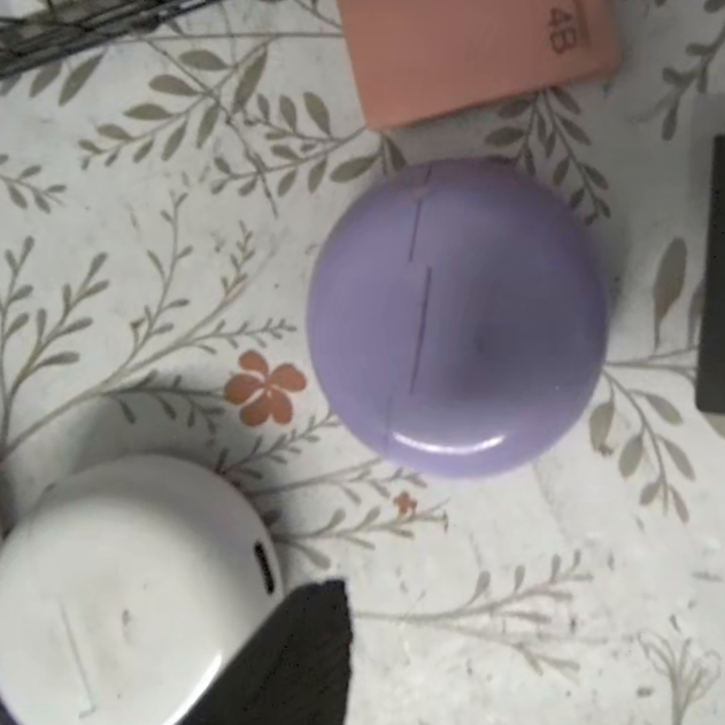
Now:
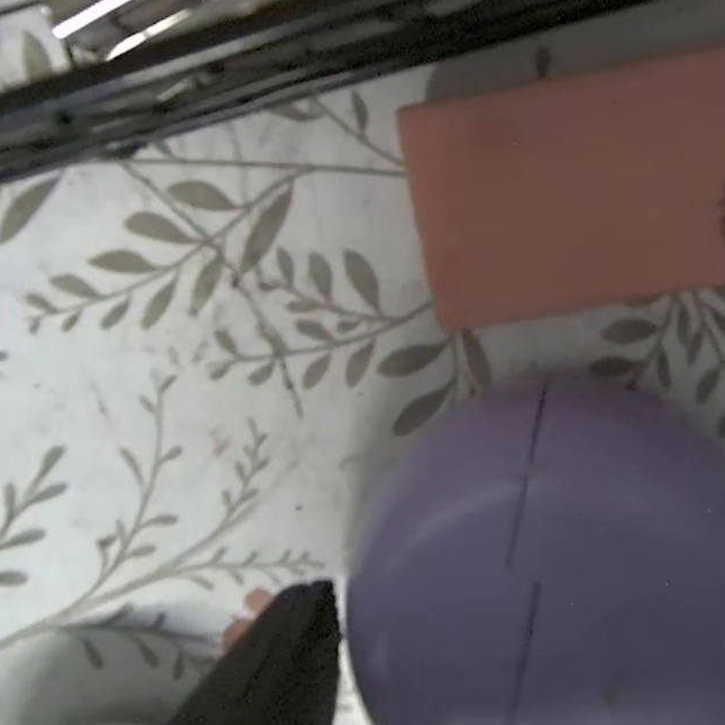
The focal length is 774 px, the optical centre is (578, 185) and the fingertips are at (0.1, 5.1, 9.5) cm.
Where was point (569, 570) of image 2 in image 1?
[453, 263]
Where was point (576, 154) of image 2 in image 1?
out of view
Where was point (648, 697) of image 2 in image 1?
[510, 349]
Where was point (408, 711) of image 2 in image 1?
[350, 373]
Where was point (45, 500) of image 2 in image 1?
[92, 295]
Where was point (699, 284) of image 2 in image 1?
[541, 87]
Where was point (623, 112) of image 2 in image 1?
out of view
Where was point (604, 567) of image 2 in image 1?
[476, 260]
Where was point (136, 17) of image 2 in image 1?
out of view
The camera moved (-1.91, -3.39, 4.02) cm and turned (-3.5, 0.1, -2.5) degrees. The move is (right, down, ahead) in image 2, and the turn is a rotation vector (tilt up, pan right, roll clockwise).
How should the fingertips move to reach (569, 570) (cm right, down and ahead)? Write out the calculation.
Match in image 1: (453, 263)
Lens distortion: small
With the camera's turn undone = (453, 263) rotated by (3.5, -0.1, 2.5) degrees = (450, 210)
Parallax in y = 210 - 570 = -360 px
Pixels from centre = 210 - 185 = 25 px
Depth = (focal length * move down - pixels from centre * move ahead) / parallax = (774 * (-3.39) - 25 * 4.02) / (-360) = (-2623.86 - 100.5) / (-360) = -2724.36 / (-360) = 7.6 cm
Right of the camera ≈ -0.1 cm
Down from the camera ≈ 3.5 cm
Offset = (right, down, depth) - fingertips = (-0.1, 3.5, 7.6) - (0.1, 5.1, 9.5) = (-0.2, -1.6, -1.9) cm
If I closed now, would that point be between the fingertips? no
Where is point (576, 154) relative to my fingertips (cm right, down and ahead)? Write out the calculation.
Match in image 1: out of view, so can't triangulate
Depth ≈ 8.4 cm
Right of the camera = (x - centre x) * depth / focal length = (576 - 578) * 8.4 / 774 = 0.0 cm
Down from the camera = (y - centre y) * depth / focal length = (154 - 185) * 8.4 / 774 = -0.3 cm
Offset = (right, down, depth) - fingertips = (0.0, -0.3, 8.4) - (0.1, 5.1, 9.5) = (-0.1, -5.4, -1.1) cm
If I closed now, would that point be between the fingertips? no
